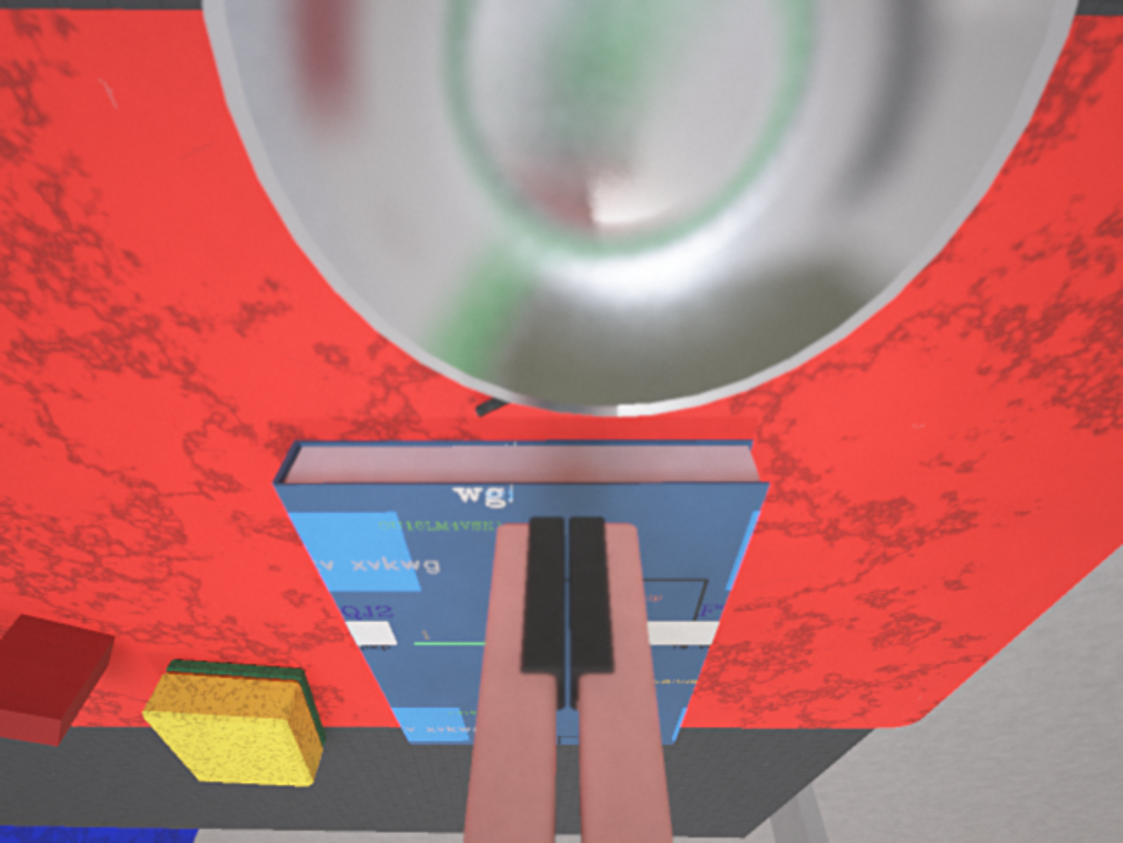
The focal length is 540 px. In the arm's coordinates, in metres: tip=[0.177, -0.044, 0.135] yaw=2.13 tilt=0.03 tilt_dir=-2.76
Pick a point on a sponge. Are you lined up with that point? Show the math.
Sponge: pixel (239, 720)
Spot straight below the gripper: (565, 388)
Offset right in the picture ≈ -0.155 m
Offset up in the picture ≈ -0.177 m
Picture right, in the arm's axes = (cos(yaw), sin(yaw)) = (cos(2.13), sin(2.13)) = (-0.531, 0.848)
Picture up, in the arm's axes = (-sin(yaw), cos(yaw)) = (-0.848, -0.531)
Move = offset right × picture right + offset up × picture up = -0.155 × (-0.531, 0.848) + (-0.177) × (-0.848, -0.531) = (0.232, -0.037) m
Goal = tip + move = (0.177, -0.044) + (0.232, -0.037) = (0.409, -0.081) m
Length of the move = √(0.232² + (-0.037)²) = 0.235 m
Lined up (within 0.02 m)? 0.235 ≥ 0.02, so no
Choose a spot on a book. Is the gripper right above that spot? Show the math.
Book: pixel (437, 545)
Spot straight below the gripper: (565, 388)
Offset right in the picture ≈ -0.042 m
Offset up in the picture ≈ -0.049 m
Picture right, in the arm's axes = (cos(yaw), sin(yaw)) = (cos(2.13), sin(2.13)) = (-0.531, 0.848)
Picture up, in the arm's axes = (-sin(yaw), cos(yaw)) = (-0.848, -0.531)
Move = offset right × picture right + offset up × picture up = -0.042 × (-0.531, 0.848) + (-0.049) × (-0.848, -0.531) = (0.064, -0.010) m
Goal = tip + move = (0.177, -0.044) + (0.064, -0.010) = (0.241, -0.054) m
Length of the move = √(0.064² + (-0.010)²) = 0.065 m
Lined up (within 0.02 m)? 0.065 ≥ 0.02, so no
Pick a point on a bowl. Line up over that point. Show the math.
Bowl: pixel (627, 172)
Spot straight below the gripper: (565, 388)
Offset right in the picture ≈ 0.013 m
Offset up in the picture ≈ 0.060 m
Picture right, in the arm's axes = (cos(yaw), sin(yaw)) = (cos(2.13), sin(2.13)) = (-0.531, 0.848)
Picture up, in the arm's axes = (-sin(yaw), cos(yaw)) = (-0.848, -0.531)
Move = offset right × picture right + offset up × picture up = 0.013 × (-0.531, 0.848) + 0.060 × (-0.848, -0.531) = (-0.058, -0.021) m
Goal = tip + move = (0.177, -0.044) + (-0.058, -0.021) = (0.119, -0.065) m
Length of the move = √((-0.058)² + (-0.021)²) = 0.062 m
Lined up before the move (within 0.02 m)? 0.062 ≥ 0.02, so no
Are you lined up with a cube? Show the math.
Cube: pixel (48, 677)
Spot straight below the gripper: (565, 388)
Offset right in the picture ≈ -0.224 m
Offset up in the picture ≈ -0.138 m
Picture right, in the arm's axes = (cos(yaw), sin(yaw)) = (cos(2.13), sin(2.13)) = (-0.531, 0.848)
Picture up, in the arm's axes = (-sin(yaw), cos(yaw)) = (-0.848, -0.531)
Move = offset right × picture right + offset up × picture up = -0.224 × (-0.531, 0.848) + (-0.138) × (-0.848, -0.531) = (0.236, -0.117) m
Goal = tip + move = (0.177, -0.044) + (0.236, -0.117) = (0.413, -0.161) m
Length of the move = √(0.236² + (-0.117)²) = 0.263 m
Lined up (within 0.02 m)? 0.263 ≥ 0.02, so no
